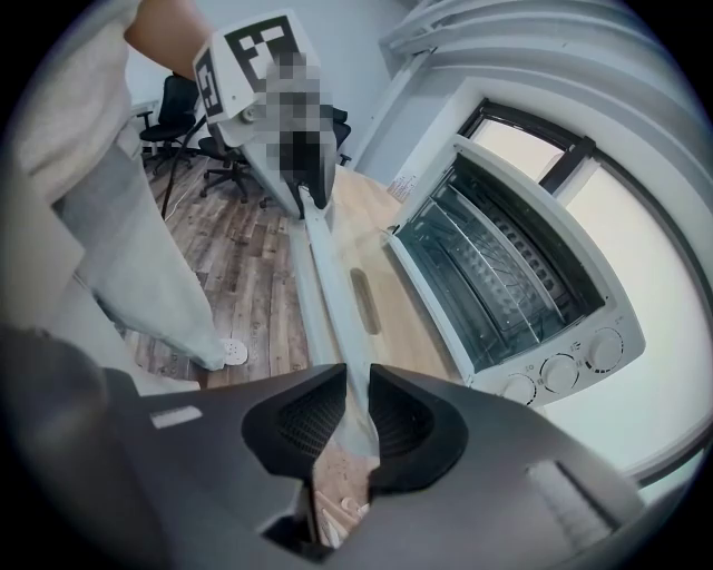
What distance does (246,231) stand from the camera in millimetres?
1113

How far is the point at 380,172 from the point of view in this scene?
1504mm

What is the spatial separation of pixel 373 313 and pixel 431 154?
1.603 metres

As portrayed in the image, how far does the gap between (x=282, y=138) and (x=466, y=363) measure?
1.241 ft

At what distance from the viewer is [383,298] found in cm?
27.6

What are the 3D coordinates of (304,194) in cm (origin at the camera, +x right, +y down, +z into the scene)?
(-6.9, -11.1, 19.3)

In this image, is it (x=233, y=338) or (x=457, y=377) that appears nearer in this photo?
(x=457, y=377)

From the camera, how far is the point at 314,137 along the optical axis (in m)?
0.140

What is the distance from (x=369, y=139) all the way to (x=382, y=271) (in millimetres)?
1924

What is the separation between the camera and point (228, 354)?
638 millimetres

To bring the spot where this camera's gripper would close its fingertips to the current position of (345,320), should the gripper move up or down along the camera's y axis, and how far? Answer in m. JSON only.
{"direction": "up", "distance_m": 0.022}

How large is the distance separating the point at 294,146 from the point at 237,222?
4.407 ft

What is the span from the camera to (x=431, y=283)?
12.92 inches

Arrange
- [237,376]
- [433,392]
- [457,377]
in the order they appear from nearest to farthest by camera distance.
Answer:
[433,392] → [457,377] → [237,376]

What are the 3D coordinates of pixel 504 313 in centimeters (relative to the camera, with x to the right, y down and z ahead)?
(37.8, 8.2, 35.4)

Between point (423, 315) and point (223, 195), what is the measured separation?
1.839m

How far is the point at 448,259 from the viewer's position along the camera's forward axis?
1.526 feet

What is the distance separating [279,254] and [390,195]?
86.0cm

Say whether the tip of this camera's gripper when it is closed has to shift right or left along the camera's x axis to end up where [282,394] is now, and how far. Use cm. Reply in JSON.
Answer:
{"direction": "left", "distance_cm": 2.2}

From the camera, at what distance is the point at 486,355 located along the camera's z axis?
0.256 meters

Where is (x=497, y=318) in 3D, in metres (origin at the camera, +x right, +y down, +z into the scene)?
(0.366, 0.098, 0.366)

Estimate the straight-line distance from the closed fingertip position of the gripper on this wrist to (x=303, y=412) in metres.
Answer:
0.053

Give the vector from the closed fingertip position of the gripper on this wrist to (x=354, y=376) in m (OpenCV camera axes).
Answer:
(0.004, 0.016, 0.007)

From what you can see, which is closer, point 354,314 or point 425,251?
point 354,314

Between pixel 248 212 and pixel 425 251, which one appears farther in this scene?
pixel 248 212

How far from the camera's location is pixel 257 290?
2.973 feet

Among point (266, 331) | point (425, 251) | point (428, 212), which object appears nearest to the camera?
point (428, 212)
